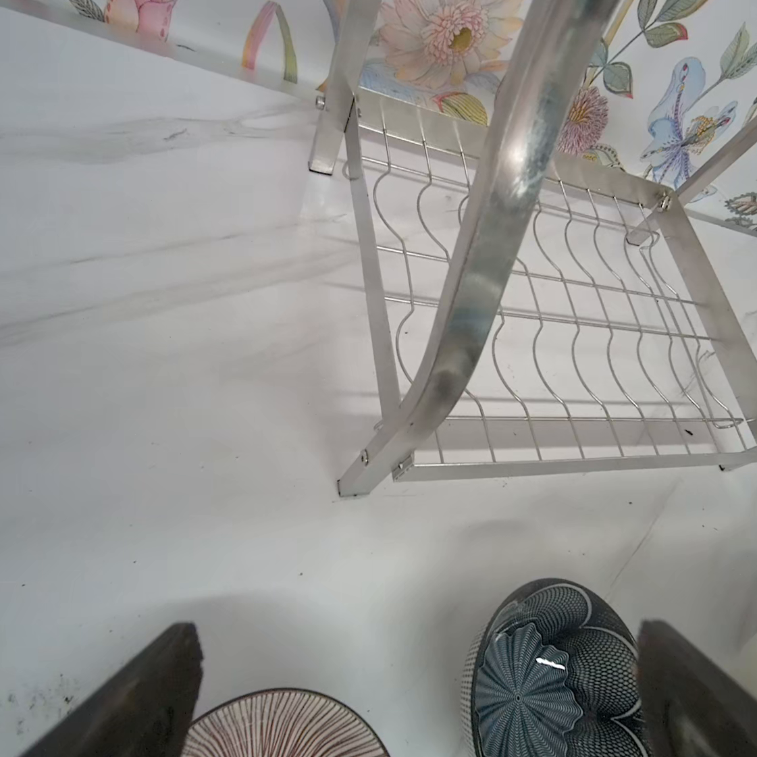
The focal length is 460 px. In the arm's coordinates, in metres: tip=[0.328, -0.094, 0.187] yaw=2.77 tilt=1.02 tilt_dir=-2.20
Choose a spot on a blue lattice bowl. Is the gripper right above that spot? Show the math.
Blue lattice bowl: pixel (555, 731)
Spot straight below the gripper: (287, 658)
Error right in the picture ≈ 0.155 m
Error up in the picture ≈ -0.036 m
Picture right, in the arm's axes = (cos(yaw), sin(yaw)) = (cos(2.77), sin(2.77)) = (-0.932, 0.363)
Picture up, in the arm's axes = (-sin(yaw), cos(yaw)) = (-0.363, -0.932)
Move = error right × picture right + error up × picture up = 0.155 × (-0.932, 0.363) + (-0.036) × (-0.363, -0.932) = (-0.131, 0.090) m
New position = tip + move = (0.328, -0.094) + (-0.131, 0.090) = (0.197, -0.004) m
Length of the move = √((-0.131)² + 0.090²) = 0.159 m
Lined up (within 0.02 m)? 0.159 ≥ 0.02, so no
